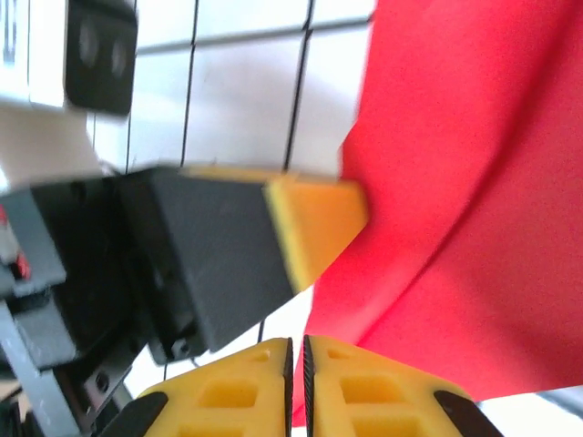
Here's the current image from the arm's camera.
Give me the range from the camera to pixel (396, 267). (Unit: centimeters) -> Around 12.5 centimeters.
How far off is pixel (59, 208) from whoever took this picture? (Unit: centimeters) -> I'd estimate 9.0 centimeters.
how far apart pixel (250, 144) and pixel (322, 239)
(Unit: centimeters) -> Looks like 8.8 centimeters.
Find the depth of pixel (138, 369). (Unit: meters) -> The camera is 0.316 meters from pixel (138, 369).
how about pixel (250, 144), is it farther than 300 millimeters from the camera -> no
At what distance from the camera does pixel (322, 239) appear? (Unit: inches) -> About 4.5 inches.
